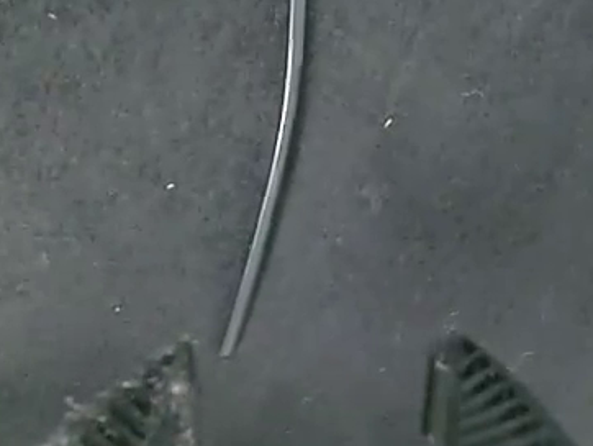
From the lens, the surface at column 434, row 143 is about 7.6 inches away.
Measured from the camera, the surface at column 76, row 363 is 7.7 inches away.
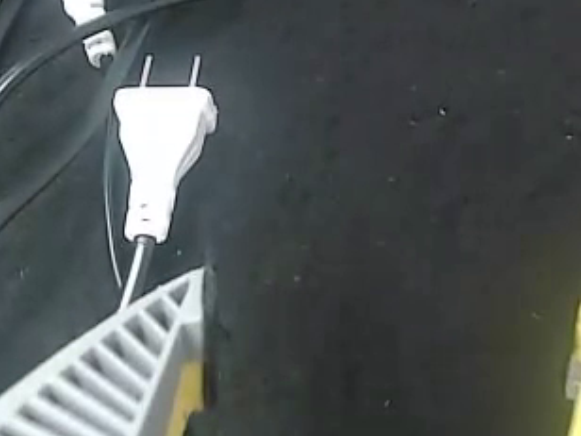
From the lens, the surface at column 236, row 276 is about 8.0 inches away.
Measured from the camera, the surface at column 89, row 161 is 8.4 inches away.
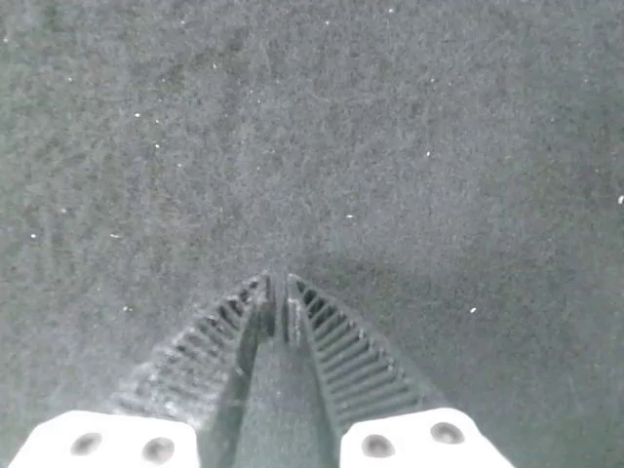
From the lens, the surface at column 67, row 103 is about 5.5 inches away.
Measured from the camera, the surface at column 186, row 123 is 5.5 inches away.
